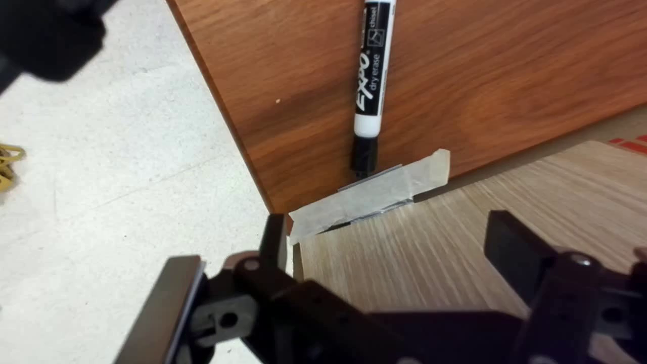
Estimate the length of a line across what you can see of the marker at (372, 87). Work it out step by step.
Physical span ≈ 1.6 cm
Opposite edges: (358, 86), (384, 89)
Span in pixels = sqrt((384 - 358)^2 + (89 - 86)^2) = 26 px
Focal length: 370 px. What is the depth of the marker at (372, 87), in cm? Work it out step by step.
Distance = focal length * physical span / span in pixels = 370 * 1.6 / 26 = 22.8 cm
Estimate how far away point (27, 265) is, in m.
1.04
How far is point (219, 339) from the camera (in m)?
0.11
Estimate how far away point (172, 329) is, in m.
0.09
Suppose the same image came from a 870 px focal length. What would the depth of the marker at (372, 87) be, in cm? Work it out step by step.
Distance = focal length * physical span / span in pixels = 870 * 1.6 / 26 = 53.5 cm
